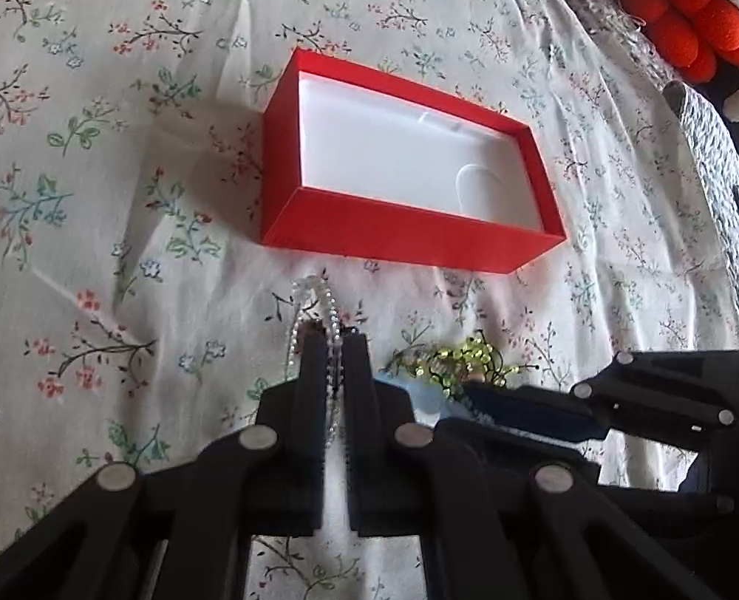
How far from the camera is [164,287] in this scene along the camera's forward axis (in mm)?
192

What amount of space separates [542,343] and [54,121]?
33.2 cm

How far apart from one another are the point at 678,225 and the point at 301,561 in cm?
54.2

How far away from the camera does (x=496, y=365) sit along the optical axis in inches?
10.85

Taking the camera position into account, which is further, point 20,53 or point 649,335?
point 649,335

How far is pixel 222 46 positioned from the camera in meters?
0.244

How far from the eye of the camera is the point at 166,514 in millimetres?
65

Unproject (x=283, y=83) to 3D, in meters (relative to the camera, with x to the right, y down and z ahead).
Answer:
(-0.047, -0.119, 0.226)

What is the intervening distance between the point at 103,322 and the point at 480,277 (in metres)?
0.226

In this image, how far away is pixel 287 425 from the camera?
8.7 cm

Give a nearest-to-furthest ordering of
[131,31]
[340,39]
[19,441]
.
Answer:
[19,441] < [131,31] < [340,39]

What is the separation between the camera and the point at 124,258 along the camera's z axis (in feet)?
0.611

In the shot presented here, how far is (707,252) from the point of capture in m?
0.453

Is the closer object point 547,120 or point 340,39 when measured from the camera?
point 340,39

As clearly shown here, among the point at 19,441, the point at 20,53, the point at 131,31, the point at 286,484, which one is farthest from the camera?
the point at 131,31

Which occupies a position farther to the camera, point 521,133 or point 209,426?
point 521,133

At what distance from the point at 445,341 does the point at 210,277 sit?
0.457 feet

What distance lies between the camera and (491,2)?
0.395m

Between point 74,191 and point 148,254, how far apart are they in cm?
5.1

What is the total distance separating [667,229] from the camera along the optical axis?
1.513 feet

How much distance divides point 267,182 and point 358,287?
2.95 inches

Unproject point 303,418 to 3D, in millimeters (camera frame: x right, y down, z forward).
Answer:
(-13, 24, 87)

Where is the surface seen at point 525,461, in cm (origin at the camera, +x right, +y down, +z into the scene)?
(5.2, 5.5, 13.9)
